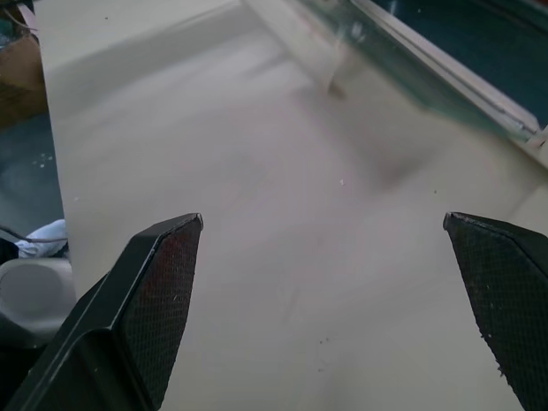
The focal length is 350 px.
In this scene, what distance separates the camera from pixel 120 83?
1.129 feet

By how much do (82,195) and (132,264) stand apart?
0.760ft

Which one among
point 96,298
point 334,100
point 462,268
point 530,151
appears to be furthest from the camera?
point 334,100

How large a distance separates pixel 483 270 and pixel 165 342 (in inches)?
2.97

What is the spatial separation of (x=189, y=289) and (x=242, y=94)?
25.5cm

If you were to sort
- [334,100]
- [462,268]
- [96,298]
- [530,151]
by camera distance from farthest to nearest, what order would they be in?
[334,100] > [530,151] > [462,268] > [96,298]

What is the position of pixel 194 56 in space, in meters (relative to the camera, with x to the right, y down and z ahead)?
(-0.082, -0.154, 0.357)

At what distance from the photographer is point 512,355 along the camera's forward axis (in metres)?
0.073

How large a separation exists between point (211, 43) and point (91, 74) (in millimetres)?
129

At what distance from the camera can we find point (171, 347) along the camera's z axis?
3.01 inches

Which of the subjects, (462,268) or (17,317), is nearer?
(462,268)

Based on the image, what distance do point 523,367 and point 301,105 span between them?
259 mm

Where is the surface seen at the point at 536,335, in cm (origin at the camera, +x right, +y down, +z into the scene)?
(5.0, 2.5, 6.7)

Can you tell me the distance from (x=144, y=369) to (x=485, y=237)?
3.18 inches

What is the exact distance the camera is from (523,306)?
0.229 feet

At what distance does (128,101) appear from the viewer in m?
0.326

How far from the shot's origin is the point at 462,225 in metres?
0.094

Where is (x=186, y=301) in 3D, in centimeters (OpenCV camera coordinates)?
(-2.2, 2.4, 8.7)

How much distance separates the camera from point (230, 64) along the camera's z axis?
0.343m

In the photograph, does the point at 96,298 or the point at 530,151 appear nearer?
the point at 96,298

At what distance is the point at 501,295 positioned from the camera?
77mm

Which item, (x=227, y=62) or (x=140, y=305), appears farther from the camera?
(x=227, y=62)

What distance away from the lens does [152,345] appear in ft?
0.220
